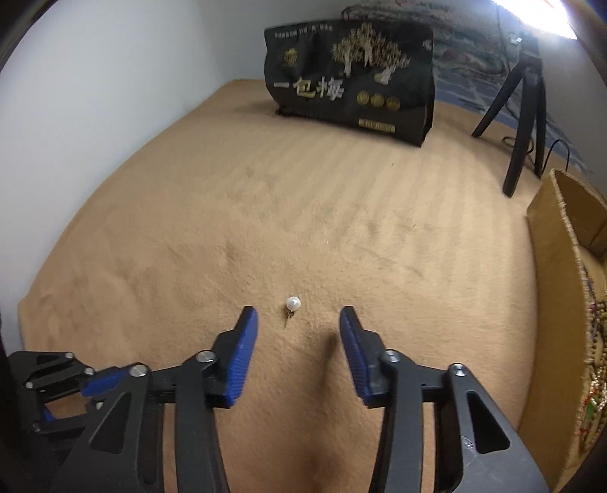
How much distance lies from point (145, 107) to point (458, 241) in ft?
1.850

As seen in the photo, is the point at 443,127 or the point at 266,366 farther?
the point at 443,127

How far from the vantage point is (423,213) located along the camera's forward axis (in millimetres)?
172

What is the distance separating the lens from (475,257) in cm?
14.1

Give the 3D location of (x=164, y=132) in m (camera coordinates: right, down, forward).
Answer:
(-0.285, -0.256, 0.390)

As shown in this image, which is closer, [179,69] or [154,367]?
[154,367]

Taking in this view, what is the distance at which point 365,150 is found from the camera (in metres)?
0.233

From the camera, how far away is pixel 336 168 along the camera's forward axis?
0.219m

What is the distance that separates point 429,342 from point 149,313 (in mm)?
205

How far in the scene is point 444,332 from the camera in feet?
0.386

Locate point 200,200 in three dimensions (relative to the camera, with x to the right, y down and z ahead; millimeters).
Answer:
(-103, -55, 225)

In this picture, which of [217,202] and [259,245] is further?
[217,202]

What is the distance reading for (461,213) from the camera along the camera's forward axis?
0.166m

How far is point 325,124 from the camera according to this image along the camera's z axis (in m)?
0.280

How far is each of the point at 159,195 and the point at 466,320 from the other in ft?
1.088

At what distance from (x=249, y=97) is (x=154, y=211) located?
330 millimetres

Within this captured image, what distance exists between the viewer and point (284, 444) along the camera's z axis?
9.7cm

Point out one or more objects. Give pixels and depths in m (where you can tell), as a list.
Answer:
- blanket [266,212]: 0.198 m
- cardboard box [562,296]
- black tripod [524,114]
- black snack bag [353,80]: 0.219 m
